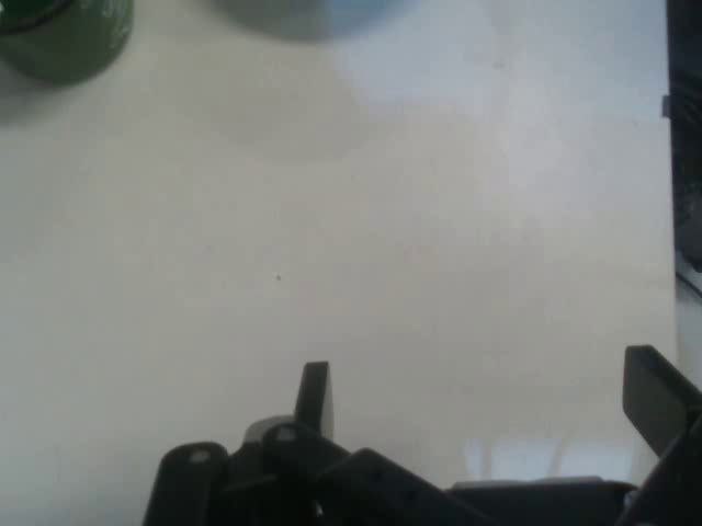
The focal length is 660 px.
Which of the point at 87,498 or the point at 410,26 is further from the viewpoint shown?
the point at 410,26

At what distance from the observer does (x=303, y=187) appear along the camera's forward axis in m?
0.36

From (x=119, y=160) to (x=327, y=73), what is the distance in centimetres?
12.0

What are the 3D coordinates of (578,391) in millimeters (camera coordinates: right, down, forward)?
(123, 70, 362)

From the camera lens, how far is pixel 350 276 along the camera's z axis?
0.36m

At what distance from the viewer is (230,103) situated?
358 millimetres

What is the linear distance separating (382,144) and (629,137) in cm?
14.0

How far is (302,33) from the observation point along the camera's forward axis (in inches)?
14.33

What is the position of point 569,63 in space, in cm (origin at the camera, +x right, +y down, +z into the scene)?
(12.3, -11.2, 37.7)

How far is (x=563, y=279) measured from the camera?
366 millimetres

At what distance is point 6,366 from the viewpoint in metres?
0.34

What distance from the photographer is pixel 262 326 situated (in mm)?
350

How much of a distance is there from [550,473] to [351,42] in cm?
25.8

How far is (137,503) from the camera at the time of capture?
13.27 inches

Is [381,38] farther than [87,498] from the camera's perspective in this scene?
Yes

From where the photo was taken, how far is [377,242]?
0.36 meters

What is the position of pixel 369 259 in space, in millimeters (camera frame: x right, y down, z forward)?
(9, -2, 358)

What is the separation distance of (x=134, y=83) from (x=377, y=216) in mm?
147

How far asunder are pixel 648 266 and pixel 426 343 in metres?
0.13

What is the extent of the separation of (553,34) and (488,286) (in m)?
0.15
